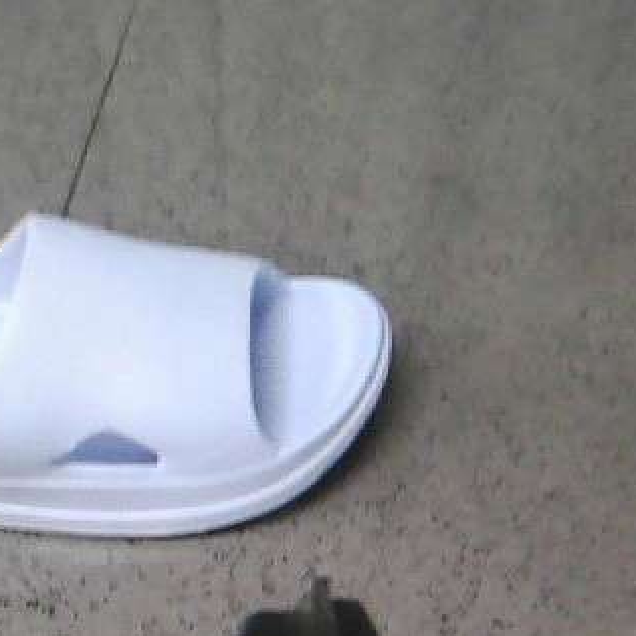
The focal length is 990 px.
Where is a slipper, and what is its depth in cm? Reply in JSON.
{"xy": [95, 380], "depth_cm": 28.8}
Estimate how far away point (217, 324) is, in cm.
30.6
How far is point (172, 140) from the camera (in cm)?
44.5
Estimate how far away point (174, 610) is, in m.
0.292
